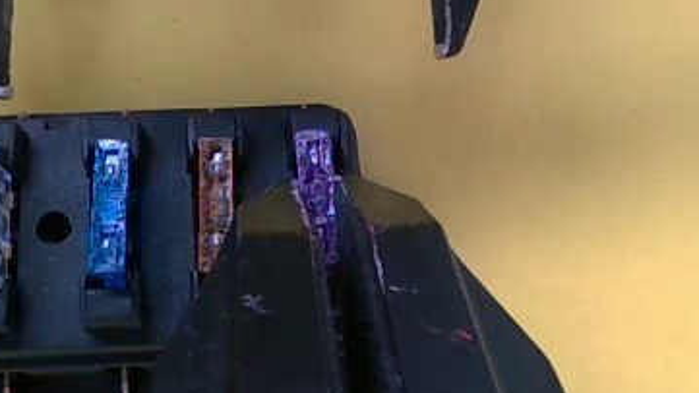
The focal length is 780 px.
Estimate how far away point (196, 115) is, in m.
0.111
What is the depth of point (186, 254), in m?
0.103
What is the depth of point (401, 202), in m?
0.090
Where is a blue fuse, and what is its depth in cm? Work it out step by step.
Location: (109, 177)
Opposite edges: (107, 287), (110, 140)
Size in the image = sqrt((110 - 107)^2 + (287 - 140)^2) = 147 px
True size: about 1.9 cm
Distance = focal length * true size / size in the image = 780 * 1.9 / 147 = 10.1 cm
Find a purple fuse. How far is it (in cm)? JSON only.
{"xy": [312, 144], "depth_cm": 11.4}
